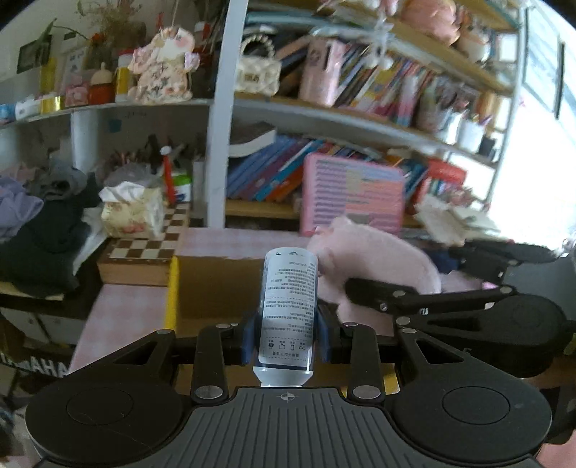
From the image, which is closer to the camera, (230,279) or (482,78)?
(230,279)

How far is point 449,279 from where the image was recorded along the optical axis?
2.030ft

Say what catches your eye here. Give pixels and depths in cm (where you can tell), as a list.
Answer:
- chessboard box [143,259]: 42.1 cm
- plush toy [378,259]: 16.5 cm
- tissue pack [130,212]: 43.4 cm
- small clear bottle [288,306]
- yellow cardboard box [202,284]: 35.8 cm

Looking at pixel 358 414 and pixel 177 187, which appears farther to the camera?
pixel 177 187

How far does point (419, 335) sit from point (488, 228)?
2.697 ft

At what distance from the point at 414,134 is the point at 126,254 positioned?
754 mm

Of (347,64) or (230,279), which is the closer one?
(230,279)

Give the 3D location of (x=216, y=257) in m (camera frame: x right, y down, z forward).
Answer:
(-0.096, 0.013, 0.346)

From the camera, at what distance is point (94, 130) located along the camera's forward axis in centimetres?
59.7

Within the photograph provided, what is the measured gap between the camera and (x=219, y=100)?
49.9 cm

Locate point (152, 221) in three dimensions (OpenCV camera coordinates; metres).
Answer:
(-0.254, -0.050, 0.452)

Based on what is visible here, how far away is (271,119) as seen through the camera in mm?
792

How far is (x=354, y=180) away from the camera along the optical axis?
702 millimetres

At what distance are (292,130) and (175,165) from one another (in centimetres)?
38.7

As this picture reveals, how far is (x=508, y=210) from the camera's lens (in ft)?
3.74

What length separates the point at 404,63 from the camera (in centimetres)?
59.0

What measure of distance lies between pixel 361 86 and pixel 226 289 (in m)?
0.63

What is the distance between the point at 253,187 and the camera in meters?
0.71
